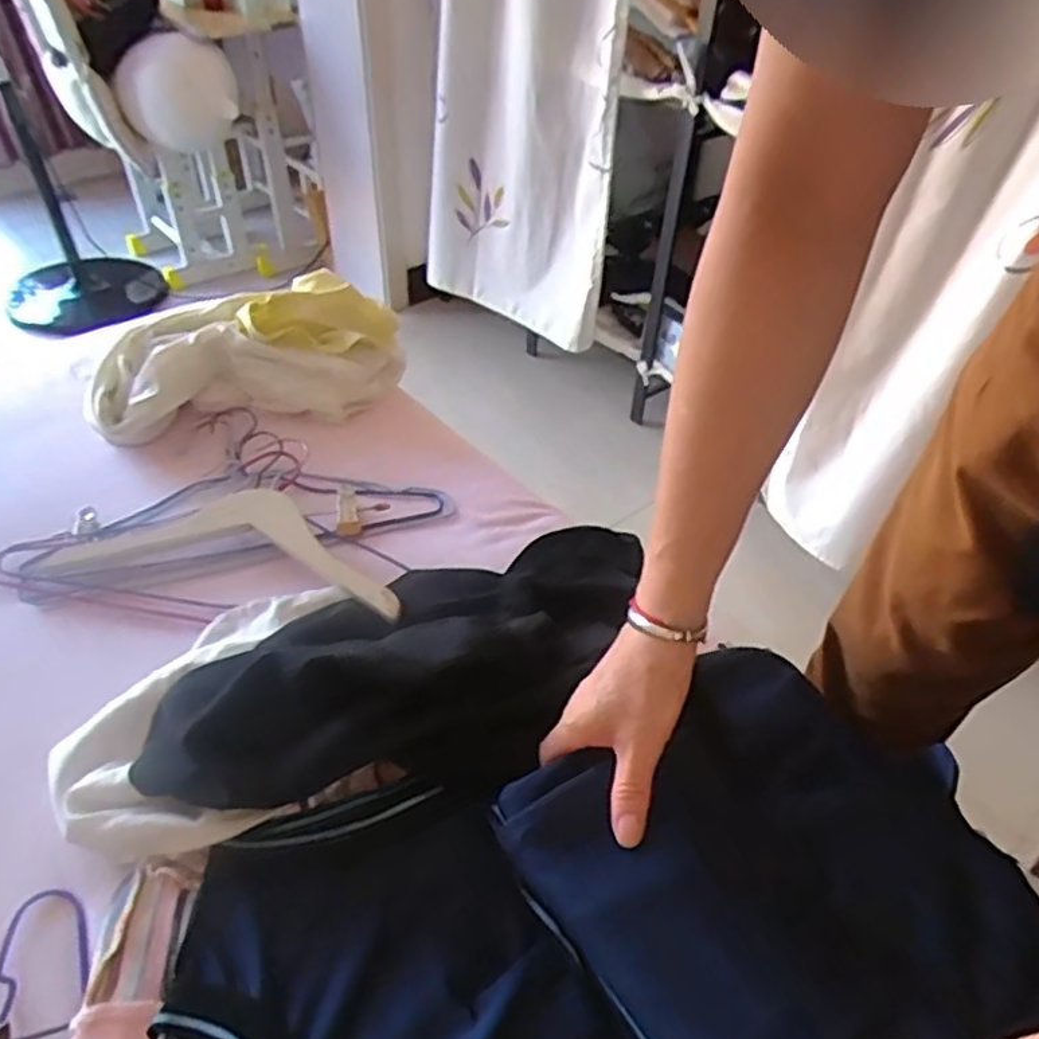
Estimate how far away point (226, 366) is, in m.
0.761
